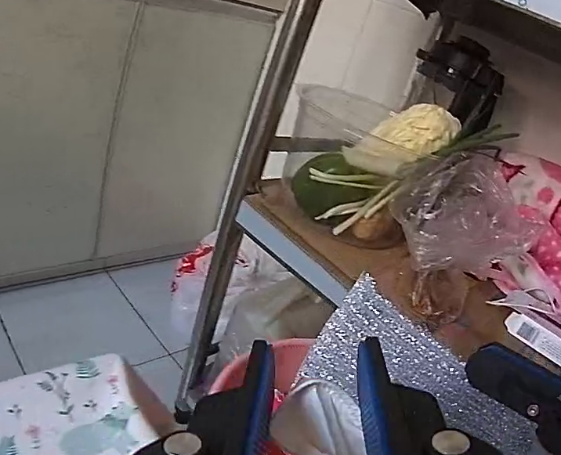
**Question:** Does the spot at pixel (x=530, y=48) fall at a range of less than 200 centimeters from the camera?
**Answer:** Yep

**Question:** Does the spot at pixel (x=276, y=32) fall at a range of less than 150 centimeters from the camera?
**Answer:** Yep

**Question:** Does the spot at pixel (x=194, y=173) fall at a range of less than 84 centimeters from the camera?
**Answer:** Nope

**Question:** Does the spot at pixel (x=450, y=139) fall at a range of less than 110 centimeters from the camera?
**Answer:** Yep

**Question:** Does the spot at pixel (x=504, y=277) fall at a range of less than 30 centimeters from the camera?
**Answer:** Nope

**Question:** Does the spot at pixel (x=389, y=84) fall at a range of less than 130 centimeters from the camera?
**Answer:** Yep

